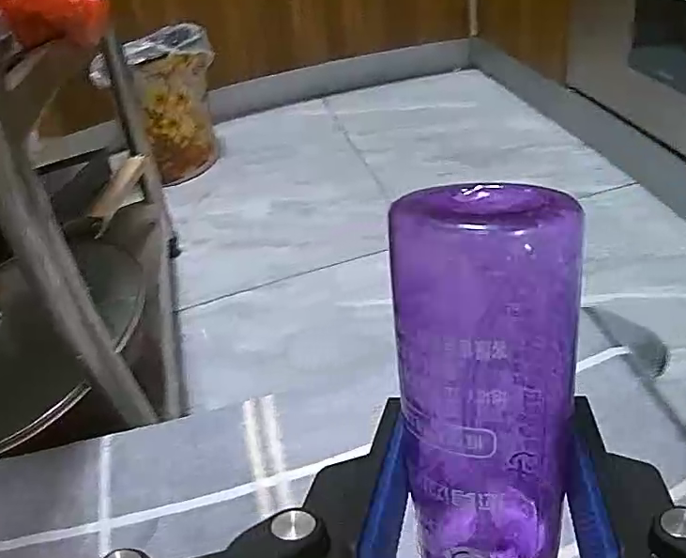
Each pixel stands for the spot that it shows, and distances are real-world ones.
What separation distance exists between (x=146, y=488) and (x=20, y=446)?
15.0 cm

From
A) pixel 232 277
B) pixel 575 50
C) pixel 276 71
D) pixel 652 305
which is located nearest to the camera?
pixel 652 305

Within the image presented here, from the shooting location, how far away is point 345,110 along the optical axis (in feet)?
4.64

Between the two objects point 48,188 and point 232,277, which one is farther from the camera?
point 232,277

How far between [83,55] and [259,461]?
0.45m

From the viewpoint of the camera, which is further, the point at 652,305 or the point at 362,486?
the point at 652,305

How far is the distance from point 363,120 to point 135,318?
94.9cm

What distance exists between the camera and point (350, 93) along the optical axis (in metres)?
1.51

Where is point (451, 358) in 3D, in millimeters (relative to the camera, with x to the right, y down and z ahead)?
(17, 13, 90)

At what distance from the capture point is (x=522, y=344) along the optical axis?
8.6 centimetres

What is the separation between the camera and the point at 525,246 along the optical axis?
0.08 m

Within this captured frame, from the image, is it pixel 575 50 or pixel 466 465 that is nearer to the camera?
pixel 466 465

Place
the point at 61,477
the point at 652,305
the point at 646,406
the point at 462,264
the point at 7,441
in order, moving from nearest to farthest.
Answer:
the point at 462,264, the point at 646,406, the point at 61,477, the point at 7,441, the point at 652,305

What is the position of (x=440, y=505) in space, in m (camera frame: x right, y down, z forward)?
(0.016, 0.041, 0.098)

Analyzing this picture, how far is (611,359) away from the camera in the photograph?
0.37m

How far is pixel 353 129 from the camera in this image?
4.333ft

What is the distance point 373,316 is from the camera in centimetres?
80.5

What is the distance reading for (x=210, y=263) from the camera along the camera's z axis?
38.38 inches

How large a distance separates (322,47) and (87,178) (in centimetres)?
86.8

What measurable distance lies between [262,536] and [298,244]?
90.6 cm

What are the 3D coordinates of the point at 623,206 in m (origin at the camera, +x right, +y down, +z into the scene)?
(0.486, -0.130, 0.919)

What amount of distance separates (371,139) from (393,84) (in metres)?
0.35

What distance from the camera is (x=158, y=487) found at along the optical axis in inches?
14.15
